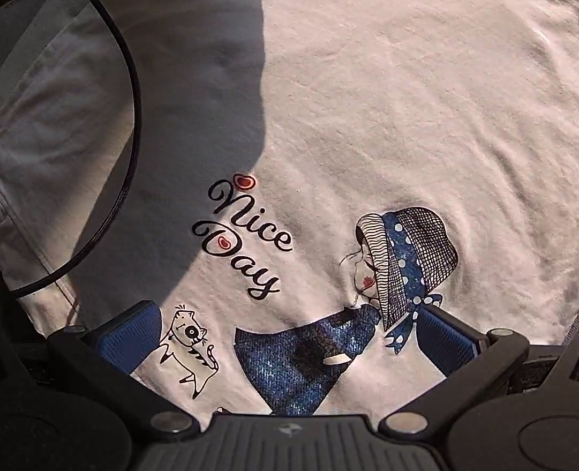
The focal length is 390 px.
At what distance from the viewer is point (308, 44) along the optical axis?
0.254m

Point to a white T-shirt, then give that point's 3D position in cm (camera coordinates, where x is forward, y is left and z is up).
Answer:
(384,87), at (24.1, -6.2, 9.5)

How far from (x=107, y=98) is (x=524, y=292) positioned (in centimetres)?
32.7

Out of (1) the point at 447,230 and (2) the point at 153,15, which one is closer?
(1) the point at 447,230

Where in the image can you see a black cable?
(137, 125)

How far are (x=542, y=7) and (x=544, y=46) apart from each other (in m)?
0.039

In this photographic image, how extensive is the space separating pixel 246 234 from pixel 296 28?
0.150 m

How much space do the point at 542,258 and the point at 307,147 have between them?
16.7 cm

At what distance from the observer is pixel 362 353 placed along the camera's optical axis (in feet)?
0.759

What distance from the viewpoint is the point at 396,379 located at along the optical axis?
0.226 meters

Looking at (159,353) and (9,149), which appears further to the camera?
(9,149)

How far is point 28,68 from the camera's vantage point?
301 mm

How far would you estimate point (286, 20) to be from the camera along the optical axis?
259 millimetres

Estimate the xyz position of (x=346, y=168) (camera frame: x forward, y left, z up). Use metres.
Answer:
(0.242, -0.035, 0.041)

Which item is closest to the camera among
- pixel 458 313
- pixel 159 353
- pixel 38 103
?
pixel 458 313

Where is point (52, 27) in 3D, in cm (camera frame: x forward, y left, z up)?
(30.0, 23.1, 19.8)

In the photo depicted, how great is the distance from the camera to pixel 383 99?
0.241m

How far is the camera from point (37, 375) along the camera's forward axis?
7.6cm

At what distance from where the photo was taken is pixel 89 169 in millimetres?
274
